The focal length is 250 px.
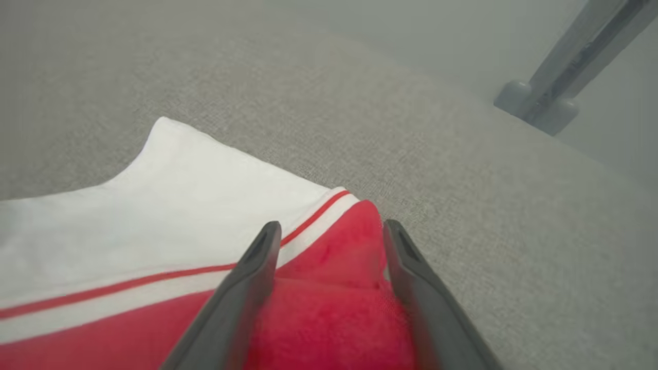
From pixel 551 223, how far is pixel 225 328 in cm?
19.1

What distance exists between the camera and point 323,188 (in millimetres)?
166

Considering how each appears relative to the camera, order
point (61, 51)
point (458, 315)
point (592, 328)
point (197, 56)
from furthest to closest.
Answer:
point (61, 51)
point (197, 56)
point (592, 328)
point (458, 315)

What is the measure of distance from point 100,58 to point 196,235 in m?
0.271

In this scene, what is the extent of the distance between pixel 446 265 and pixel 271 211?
0.350ft

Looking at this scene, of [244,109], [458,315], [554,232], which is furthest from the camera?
[244,109]

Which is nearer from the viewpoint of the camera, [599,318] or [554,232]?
[599,318]

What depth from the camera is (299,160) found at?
0.180 metres

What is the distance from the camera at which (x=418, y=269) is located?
0.081 meters

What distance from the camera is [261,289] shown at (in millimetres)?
84

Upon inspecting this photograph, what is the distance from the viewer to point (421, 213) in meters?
0.157

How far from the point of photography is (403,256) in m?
0.086

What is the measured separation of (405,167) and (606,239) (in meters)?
0.132

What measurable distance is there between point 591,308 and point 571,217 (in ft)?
0.192

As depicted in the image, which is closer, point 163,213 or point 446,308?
point 446,308

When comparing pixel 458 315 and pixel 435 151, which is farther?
pixel 435 151

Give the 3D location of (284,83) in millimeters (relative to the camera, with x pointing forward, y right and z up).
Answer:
(234, -41, 112)

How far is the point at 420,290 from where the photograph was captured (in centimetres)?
7.4

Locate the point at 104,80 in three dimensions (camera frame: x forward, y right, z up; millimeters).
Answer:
(241, -222, 122)

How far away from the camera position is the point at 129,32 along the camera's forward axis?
11.84 inches

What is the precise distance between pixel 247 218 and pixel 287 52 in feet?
0.669

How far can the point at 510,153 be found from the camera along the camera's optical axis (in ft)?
0.622

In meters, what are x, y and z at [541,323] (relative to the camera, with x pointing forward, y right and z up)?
(0.123, 0.107, -0.060)
